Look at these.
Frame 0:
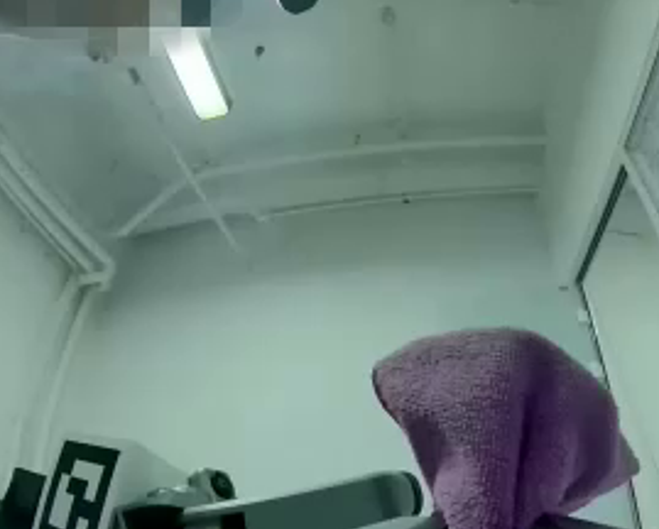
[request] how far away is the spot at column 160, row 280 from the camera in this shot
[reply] Roughly 3.34 m.
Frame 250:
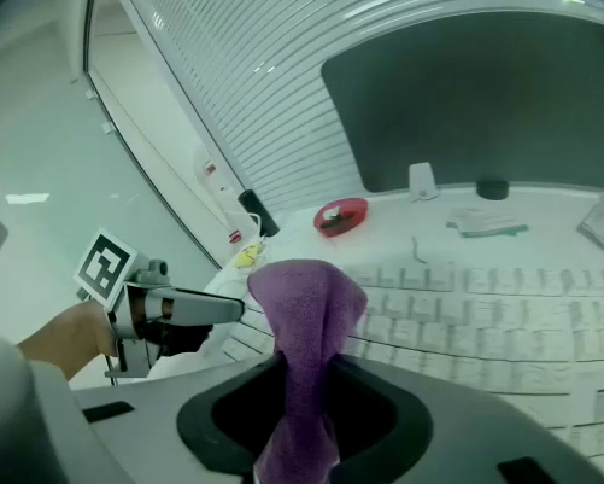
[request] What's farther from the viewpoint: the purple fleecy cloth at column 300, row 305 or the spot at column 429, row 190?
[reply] The spot at column 429, row 190 is further.
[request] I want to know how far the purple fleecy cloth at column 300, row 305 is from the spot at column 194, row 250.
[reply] Around 1.44 m.
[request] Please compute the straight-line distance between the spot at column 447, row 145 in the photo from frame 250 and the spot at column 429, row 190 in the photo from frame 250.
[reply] I get 0.08 m.
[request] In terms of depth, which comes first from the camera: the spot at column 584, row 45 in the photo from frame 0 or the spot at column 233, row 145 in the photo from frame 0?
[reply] The spot at column 584, row 45 in the photo from frame 0 sits closer.
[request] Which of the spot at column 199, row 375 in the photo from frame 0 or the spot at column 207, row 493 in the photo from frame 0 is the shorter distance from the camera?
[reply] Looks like the spot at column 207, row 493 in the photo from frame 0.
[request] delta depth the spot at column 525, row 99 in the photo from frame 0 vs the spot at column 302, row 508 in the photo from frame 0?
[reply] Roughly 2.20 m.
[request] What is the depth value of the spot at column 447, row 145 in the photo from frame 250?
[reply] Looks like 0.21 m.
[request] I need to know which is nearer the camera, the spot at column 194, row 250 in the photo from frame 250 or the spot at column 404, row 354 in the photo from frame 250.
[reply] It's the spot at column 404, row 354 in the photo from frame 250.
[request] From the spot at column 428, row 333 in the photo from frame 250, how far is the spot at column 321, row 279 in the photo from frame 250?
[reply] Straight line: 0.11 m.
